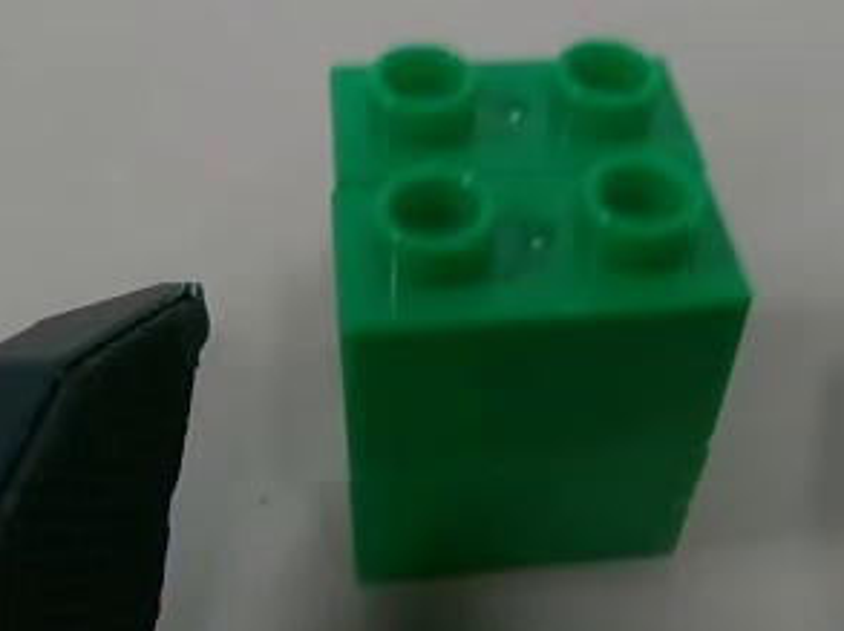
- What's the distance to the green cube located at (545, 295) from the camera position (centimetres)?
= 8.7
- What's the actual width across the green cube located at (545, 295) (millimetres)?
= 31
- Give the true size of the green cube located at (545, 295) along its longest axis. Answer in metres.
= 0.047
